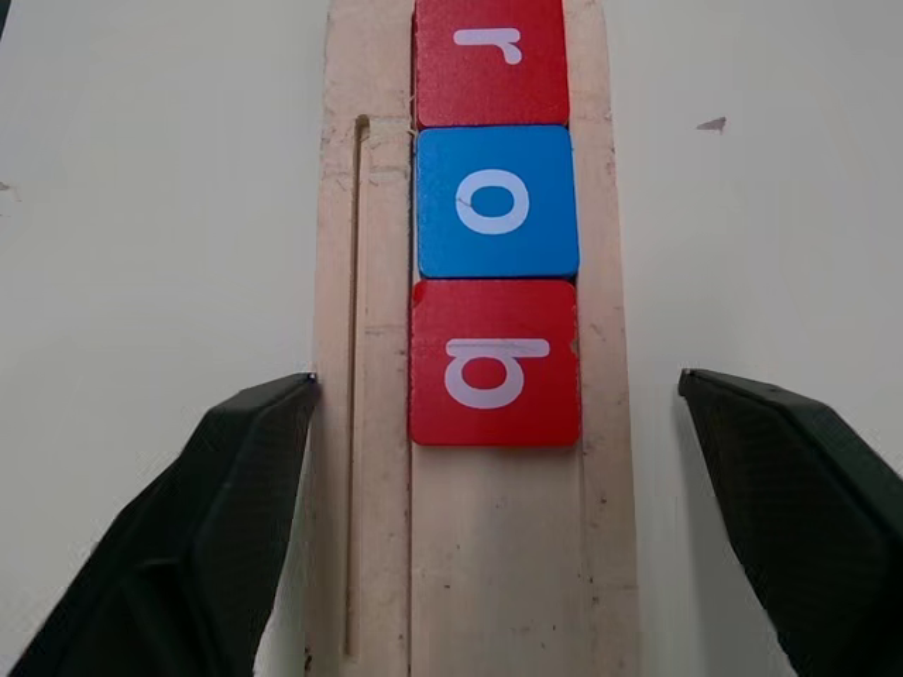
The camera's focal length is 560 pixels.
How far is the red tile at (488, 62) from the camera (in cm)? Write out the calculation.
Actual size: about 3.0 cm
Endpoints: (417, 64), (566, 60)
Apparent size = sqrt((566 - 417)^2 + (64 - 60)^2) = 149 px
Depth = focal length * actual size / apparent size = 560 * 3.0 / 149 = 11.3 cm
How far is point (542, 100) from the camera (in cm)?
10.7
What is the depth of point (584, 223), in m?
0.106
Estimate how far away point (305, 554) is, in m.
0.091
